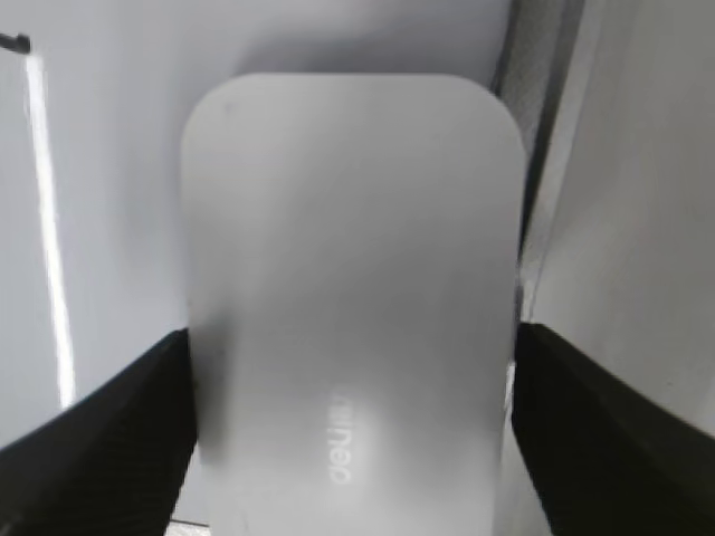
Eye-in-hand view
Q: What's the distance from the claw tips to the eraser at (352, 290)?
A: I estimate 2.8 centimetres.
